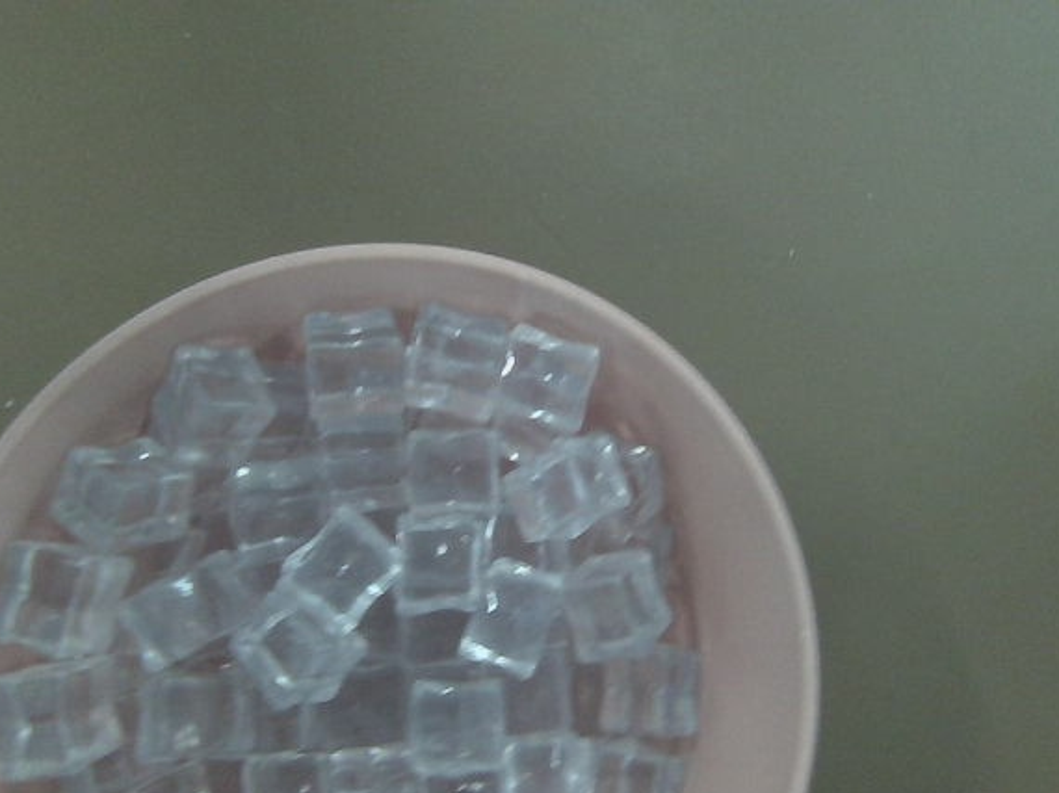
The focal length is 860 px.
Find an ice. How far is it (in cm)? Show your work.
Location: (58, 595)
Edge pixels: (43, 653), (73, 546)
Size in the image = √((73 - 43)² + (653 - 546)²) = 111 px
Real size ≈ 2.6 cm
Distance = focal length × real size / size in the image = 860 × 2.6 / 111 = 20.1 cm
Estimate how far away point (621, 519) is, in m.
0.24
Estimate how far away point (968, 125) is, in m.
0.35
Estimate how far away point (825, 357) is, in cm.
32.2
